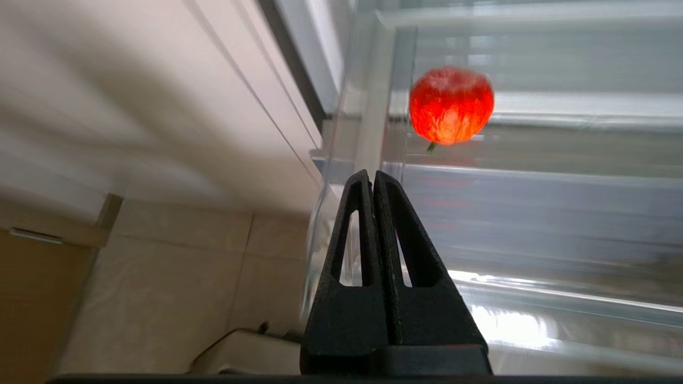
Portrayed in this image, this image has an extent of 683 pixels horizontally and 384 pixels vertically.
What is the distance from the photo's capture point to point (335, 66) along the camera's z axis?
0.394 m

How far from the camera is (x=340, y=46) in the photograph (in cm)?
36.4

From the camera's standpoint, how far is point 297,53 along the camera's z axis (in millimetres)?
401

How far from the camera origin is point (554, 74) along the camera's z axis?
32.9 centimetres

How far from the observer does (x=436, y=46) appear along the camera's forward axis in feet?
1.145

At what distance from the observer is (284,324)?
1167 millimetres

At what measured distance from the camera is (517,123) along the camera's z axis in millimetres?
393

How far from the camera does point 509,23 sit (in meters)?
0.313

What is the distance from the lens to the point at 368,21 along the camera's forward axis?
0.329 metres
